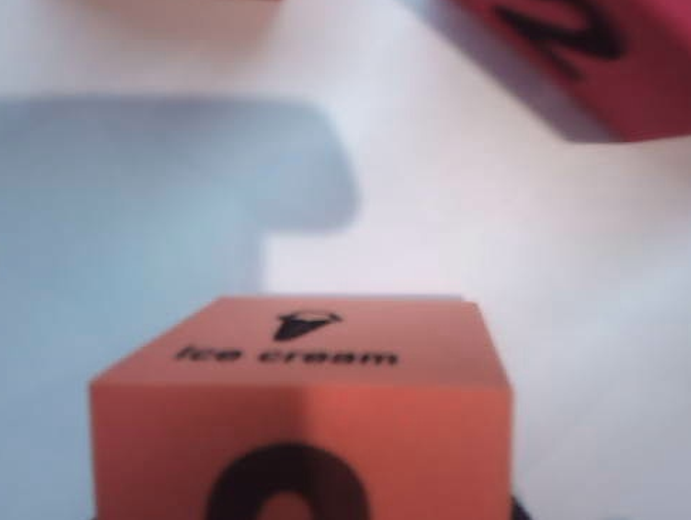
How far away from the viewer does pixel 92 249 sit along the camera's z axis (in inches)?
5.20

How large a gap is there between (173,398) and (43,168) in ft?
0.246

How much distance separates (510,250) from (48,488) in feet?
0.351

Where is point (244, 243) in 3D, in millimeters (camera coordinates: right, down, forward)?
(-20, -3, 130)

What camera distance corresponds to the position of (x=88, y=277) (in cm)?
13.3

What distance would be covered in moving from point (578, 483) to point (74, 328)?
10.8 cm

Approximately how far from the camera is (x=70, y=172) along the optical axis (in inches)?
5.12

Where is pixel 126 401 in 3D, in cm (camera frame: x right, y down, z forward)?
(-2.5, 1.6, 7.7)

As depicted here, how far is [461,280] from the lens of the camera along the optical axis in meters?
0.129

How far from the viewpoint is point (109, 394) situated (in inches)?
3.03

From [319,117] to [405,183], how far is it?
2.1cm

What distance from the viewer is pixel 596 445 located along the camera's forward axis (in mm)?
132

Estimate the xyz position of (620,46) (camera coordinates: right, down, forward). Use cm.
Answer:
(3.8, -2.9, 8.6)

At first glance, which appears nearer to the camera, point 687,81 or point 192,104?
point 687,81

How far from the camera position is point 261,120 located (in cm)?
12.6

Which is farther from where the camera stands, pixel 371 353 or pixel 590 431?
pixel 590 431

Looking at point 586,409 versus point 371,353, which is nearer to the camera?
point 371,353

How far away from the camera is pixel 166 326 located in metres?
0.134

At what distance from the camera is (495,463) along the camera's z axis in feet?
0.243

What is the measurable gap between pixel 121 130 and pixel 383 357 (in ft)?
0.247
